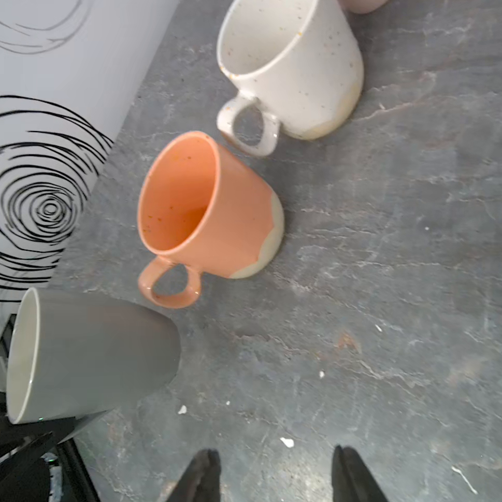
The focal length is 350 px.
Which half of the frame is the worse place to drop a tool that must not touch the tall grey ceramic mug near (94, 349), right or left?
A) right
B) left
B)
In the camera image, which way does the gripper travel when it goes straight from the small white mug near (301, 75) over to the orange mug near (221, 233): left or right?
A) left
B) right
A)
Suppose the lens faces north horizontally: is the tall grey ceramic mug near (94, 349) more to the east or west of the image centre?
A) east
B) west
B)
If the orange mug near (221, 233) is tapped gently on its right side as the camera sees it, so it shifts a bit, are the small white mug near (301, 75) and the orange mug near (221, 233) closer together or further apart afterwards?
A) further apart
B) closer together
A)
